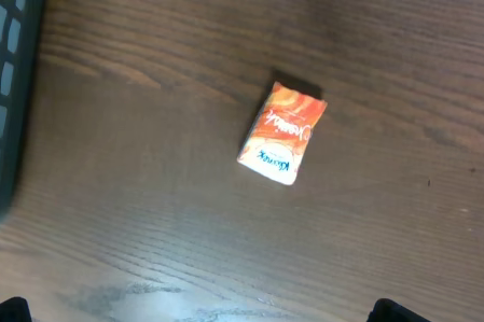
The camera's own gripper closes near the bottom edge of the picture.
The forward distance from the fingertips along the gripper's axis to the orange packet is 21 cm.
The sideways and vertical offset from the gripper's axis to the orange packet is 8 cm right and 1 cm up.
